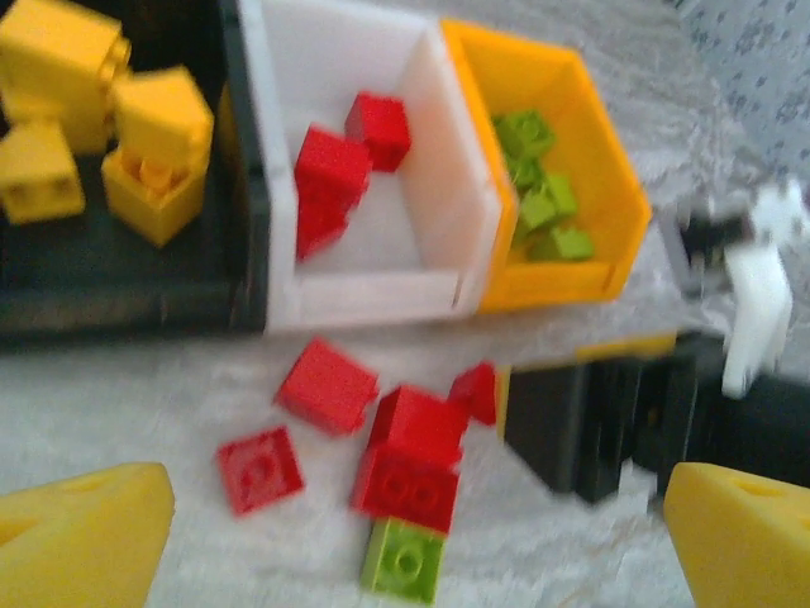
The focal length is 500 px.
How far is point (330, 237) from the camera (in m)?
0.285
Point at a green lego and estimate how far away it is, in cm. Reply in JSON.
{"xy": [403, 557], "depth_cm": 23.3}
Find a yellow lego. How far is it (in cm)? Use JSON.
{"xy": [41, 186], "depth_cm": 22.7}
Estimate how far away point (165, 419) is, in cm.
23.2
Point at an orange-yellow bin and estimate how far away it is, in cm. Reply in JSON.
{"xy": [510, 72], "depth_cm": 34.8}
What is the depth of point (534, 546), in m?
0.282
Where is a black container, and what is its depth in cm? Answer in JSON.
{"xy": [80, 275], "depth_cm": 23.9}
